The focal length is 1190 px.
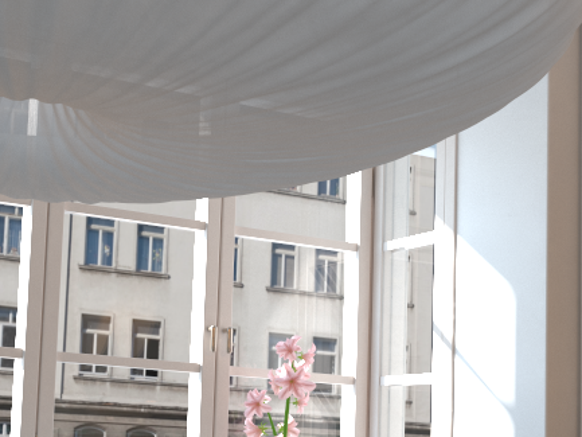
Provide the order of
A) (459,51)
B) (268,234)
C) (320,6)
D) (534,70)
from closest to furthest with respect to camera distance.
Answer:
(320,6) < (459,51) < (534,70) < (268,234)

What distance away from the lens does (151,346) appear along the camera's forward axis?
175ft

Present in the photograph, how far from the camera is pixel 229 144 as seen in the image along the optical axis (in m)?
1.60

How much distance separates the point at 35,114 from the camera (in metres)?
1.69

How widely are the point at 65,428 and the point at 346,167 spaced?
172 feet

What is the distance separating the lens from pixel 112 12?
1.19 metres

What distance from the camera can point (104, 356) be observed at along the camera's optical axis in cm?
413

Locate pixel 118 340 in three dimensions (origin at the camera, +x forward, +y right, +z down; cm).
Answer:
(5334, -780, 553)

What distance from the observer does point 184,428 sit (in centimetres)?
5255

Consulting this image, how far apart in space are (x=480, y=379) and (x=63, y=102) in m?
2.96

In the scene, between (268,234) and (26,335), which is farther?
(268,234)

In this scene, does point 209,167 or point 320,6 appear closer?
point 320,6

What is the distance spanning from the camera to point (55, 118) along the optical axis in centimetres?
169

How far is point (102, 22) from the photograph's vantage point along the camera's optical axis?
3.95ft

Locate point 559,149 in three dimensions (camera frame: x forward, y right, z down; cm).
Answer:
(411, 89, -22)

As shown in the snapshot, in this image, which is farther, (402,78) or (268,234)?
(268,234)

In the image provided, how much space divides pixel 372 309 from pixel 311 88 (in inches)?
134

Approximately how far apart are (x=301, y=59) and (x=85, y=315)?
53203mm

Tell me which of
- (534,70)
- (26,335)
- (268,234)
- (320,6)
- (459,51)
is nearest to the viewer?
(320,6)

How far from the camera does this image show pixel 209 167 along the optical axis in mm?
1708

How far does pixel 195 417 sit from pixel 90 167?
56.6ft

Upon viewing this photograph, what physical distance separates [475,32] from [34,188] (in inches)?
31.6

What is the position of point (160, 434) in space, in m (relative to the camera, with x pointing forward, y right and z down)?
(52.42, -5.81, 9.68)
